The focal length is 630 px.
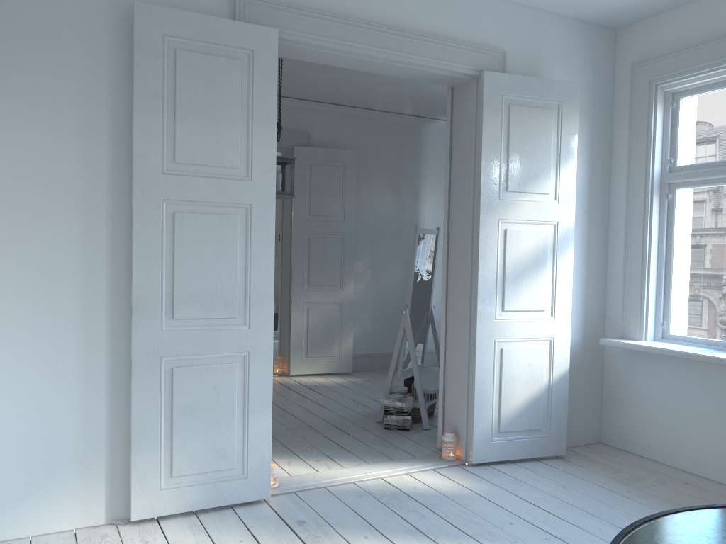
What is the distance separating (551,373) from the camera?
392 centimetres

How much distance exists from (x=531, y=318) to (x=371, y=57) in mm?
1799

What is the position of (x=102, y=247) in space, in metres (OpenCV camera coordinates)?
(-1.17, -0.16, 2.81)

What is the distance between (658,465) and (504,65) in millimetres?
2622

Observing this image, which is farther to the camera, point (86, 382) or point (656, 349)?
point (656, 349)

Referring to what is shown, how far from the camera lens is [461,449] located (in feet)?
12.7

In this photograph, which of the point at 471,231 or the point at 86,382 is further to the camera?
the point at 471,231

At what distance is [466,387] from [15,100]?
2775 mm

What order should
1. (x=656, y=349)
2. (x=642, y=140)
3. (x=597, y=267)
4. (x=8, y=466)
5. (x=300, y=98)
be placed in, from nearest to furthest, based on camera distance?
(x=8, y=466) < (x=656, y=349) < (x=642, y=140) < (x=597, y=267) < (x=300, y=98)

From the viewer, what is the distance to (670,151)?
3.93 meters

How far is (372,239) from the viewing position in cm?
688

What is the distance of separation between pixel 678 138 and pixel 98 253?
3403 mm

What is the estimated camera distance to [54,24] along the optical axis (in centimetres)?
268

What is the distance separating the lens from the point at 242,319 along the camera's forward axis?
3056 millimetres

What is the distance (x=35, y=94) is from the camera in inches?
105

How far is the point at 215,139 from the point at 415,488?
2087 mm

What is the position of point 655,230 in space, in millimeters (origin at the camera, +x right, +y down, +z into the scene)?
(1840, -334, 3955)

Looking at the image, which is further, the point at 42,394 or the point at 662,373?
the point at 662,373

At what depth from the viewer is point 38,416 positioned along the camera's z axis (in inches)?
107

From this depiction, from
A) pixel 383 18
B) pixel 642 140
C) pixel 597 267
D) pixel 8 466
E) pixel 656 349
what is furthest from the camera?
pixel 597 267

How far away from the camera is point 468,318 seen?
3.80 m

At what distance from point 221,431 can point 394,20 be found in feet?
7.72

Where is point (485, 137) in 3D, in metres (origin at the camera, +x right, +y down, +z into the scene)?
(0.72, -0.86, 3.69)
